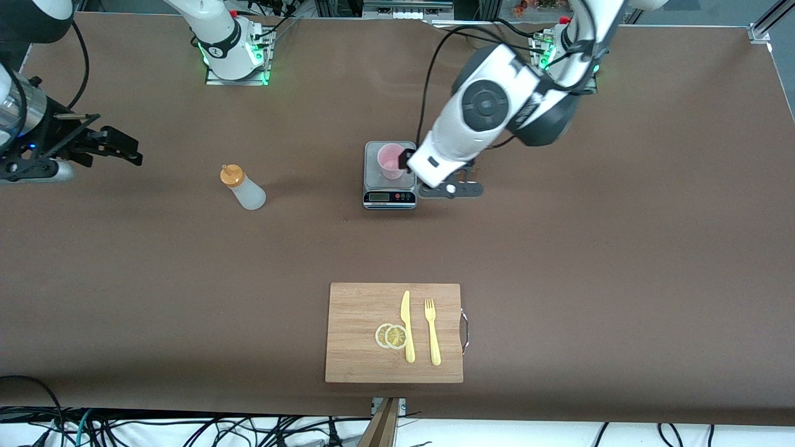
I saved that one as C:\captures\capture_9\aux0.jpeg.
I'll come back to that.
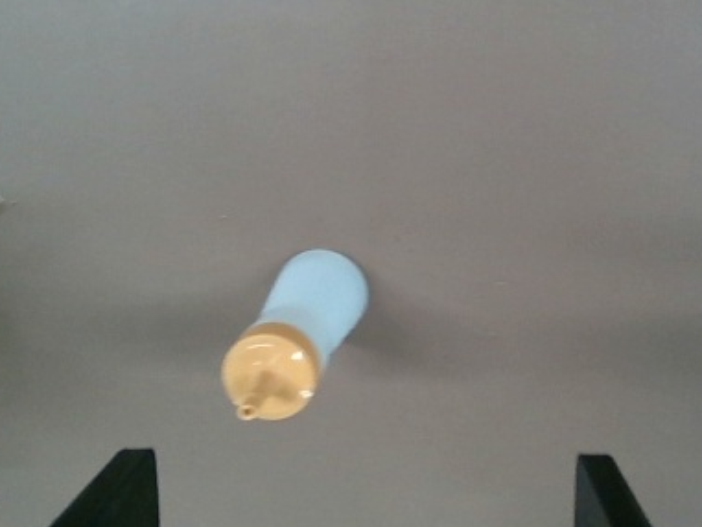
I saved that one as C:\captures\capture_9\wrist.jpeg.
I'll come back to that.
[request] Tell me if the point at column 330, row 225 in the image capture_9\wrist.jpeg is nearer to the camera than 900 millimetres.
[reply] yes
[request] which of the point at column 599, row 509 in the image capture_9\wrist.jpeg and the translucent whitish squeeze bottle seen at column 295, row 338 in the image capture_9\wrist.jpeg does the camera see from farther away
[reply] the translucent whitish squeeze bottle seen at column 295, row 338 in the image capture_9\wrist.jpeg
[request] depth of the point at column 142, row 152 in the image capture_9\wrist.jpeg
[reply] ~557 millimetres
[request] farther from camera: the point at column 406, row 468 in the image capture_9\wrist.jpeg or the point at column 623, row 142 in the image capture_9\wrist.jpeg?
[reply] the point at column 406, row 468 in the image capture_9\wrist.jpeg
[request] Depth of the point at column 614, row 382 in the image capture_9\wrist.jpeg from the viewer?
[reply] ~548 millimetres
